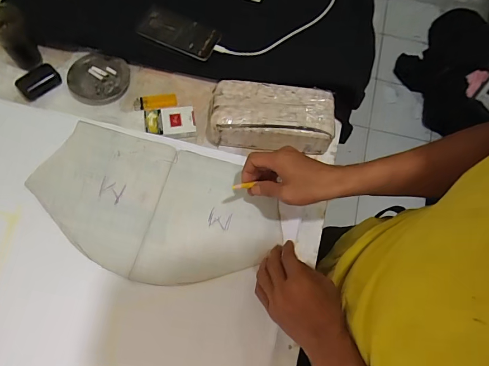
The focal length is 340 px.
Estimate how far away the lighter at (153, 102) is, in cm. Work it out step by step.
Edges: (134, 104), (177, 99)
Real span: about 8.2 cm
Span in pixels = sqrt((177 - 134)^2 + (104 - 99)^2) = 43 px
Distance from the camera = focal length * real span / span in pixels = 340 * 8.2 / 43 = 64.8 cm
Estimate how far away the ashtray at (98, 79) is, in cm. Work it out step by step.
Edges: (66, 79), (130, 79)
Real span: about 12.2 cm
Span in pixels = 130 - 66 = 64 px
Distance from the camera = focal length * real span / span in pixels = 340 * 12.2 / 64 = 64.8 cm
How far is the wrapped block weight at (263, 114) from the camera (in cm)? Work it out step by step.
Edges: (208, 111), (335, 125)
Real span: about 23.0 cm
Span in pixels = sqrt((335 - 208)^2 + (125 - 111)^2) = 128 px
Distance from the camera = focal length * real span / span in pixels = 340 * 23.0 / 128 = 61.1 cm
